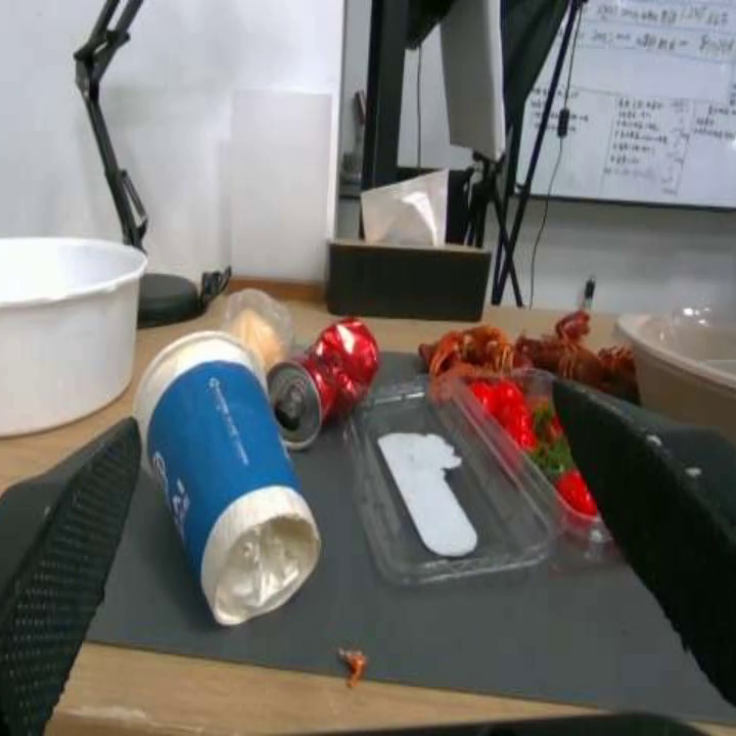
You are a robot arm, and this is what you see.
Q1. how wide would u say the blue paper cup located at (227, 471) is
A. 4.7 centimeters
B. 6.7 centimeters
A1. B

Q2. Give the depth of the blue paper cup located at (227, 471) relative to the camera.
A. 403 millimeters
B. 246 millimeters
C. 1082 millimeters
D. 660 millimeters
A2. B

